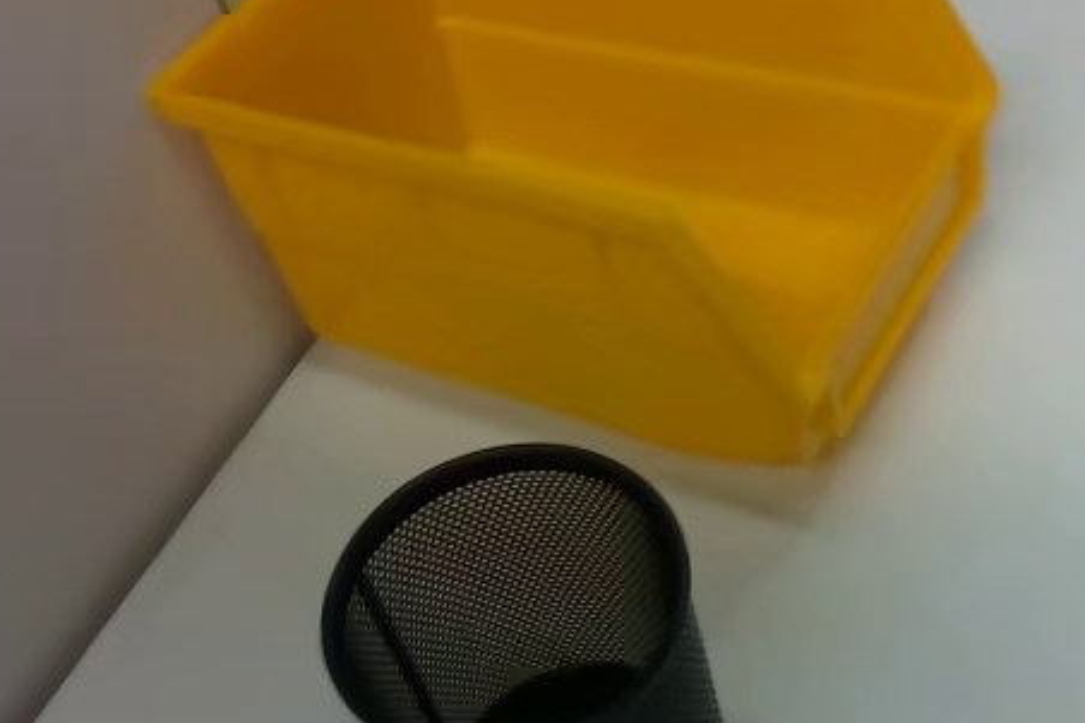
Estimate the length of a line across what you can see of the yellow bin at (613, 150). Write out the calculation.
True size ≈ 23.9 cm
Opposite edges: (244, 7), (960, 234)
Size in the image = sqrt((960 - 244)^2 + (234 - 7)^2) = 751 px
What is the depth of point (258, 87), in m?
0.48
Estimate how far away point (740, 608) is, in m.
0.43
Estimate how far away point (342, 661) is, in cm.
32.3
